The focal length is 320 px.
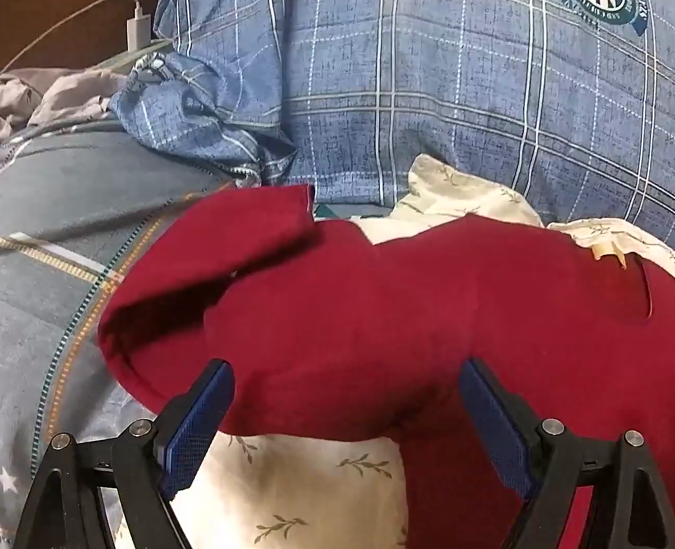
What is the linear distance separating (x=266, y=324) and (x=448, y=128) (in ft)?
0.789

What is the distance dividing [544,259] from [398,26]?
0.821ft

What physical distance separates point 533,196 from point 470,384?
0.846ft

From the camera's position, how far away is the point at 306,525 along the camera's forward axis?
0.111 m

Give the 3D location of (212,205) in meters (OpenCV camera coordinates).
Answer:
(-0.085, -0.046, 0.203)

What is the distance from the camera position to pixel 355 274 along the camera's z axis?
0.176 m

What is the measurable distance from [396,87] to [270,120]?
0.409 feet

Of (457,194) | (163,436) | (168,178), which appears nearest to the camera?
(163,436)

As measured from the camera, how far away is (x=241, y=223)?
7.21 inches

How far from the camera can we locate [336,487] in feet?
0.409

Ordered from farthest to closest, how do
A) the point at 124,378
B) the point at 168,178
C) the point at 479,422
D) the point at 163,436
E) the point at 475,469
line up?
the point at 168,178 > the point at 124,378 > the point at 475,469 > the point at 479,422 > the point at 163,436

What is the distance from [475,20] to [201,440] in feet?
1.199

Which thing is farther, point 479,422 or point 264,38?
point 264,38

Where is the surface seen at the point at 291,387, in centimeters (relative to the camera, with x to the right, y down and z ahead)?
(-2.1, 5.1, 13.9)

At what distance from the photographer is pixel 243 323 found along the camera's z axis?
158 millimetres

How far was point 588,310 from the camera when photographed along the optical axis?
7.15 inches

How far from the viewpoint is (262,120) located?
28.2cm

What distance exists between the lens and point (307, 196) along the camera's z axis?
201mm

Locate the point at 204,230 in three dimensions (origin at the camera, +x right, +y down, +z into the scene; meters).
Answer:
(-0.083, -0.027, 0.186)

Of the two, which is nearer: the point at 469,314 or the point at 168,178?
the point at 469,314

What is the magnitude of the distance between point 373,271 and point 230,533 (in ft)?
0.521

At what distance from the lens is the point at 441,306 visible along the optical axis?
0.581 feet
